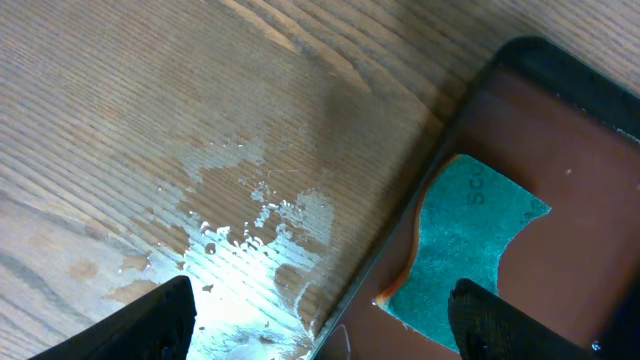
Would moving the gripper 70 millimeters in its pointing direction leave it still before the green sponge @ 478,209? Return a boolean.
True
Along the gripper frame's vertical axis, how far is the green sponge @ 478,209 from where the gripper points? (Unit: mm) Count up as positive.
-35
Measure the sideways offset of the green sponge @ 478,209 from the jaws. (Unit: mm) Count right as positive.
+99
